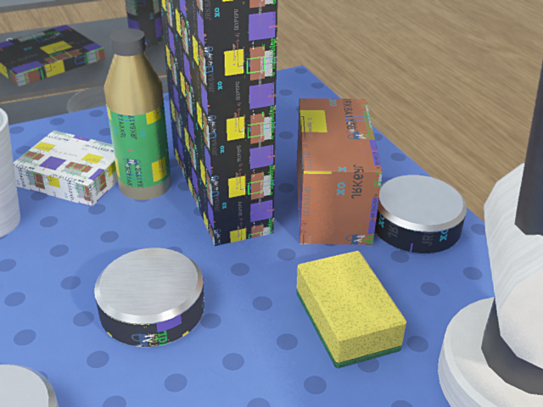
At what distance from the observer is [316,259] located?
612mm

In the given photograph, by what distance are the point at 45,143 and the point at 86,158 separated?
0.056 metres

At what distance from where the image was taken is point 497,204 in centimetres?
44.6

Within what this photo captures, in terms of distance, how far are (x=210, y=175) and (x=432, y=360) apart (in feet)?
0.767

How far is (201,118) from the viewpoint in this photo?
1.857 feet

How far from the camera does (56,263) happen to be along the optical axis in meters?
0.604

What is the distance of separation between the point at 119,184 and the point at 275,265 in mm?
192

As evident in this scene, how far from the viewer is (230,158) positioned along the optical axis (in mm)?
572

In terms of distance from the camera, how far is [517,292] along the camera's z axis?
0.383 meters

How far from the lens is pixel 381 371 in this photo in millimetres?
512

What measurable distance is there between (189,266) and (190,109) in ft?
0.477

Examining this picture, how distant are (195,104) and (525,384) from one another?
13.25 inches

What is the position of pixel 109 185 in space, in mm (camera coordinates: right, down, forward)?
(-164, -19, 690)

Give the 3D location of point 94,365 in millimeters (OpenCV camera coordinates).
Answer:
(-133, 123, 514)

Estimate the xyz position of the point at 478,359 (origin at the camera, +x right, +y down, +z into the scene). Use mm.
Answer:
(146, 110, 477)

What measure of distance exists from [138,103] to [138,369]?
23.9 cm

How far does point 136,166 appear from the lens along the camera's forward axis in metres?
0.654

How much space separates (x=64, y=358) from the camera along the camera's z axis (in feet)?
1.703
